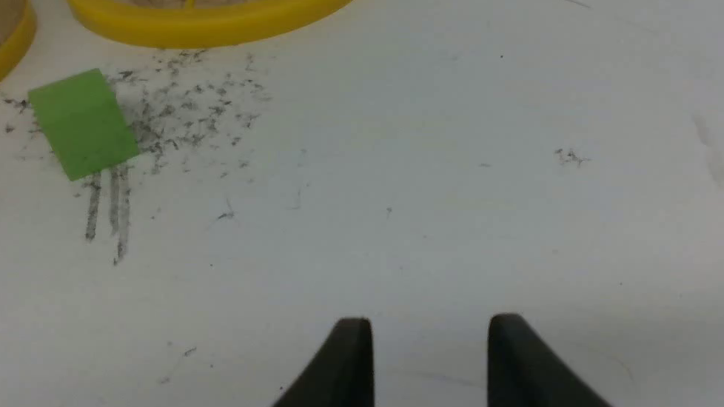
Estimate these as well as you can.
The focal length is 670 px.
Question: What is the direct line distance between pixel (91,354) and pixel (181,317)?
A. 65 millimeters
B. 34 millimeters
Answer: B

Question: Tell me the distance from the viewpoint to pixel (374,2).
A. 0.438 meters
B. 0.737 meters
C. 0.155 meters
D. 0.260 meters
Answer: A

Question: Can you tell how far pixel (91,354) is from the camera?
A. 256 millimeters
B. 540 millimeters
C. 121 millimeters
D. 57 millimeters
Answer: A

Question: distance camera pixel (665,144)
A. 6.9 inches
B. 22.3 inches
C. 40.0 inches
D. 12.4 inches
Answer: D

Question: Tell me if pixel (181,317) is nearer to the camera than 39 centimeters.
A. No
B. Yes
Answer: B

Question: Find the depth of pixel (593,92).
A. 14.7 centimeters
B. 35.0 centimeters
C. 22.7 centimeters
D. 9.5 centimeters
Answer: B

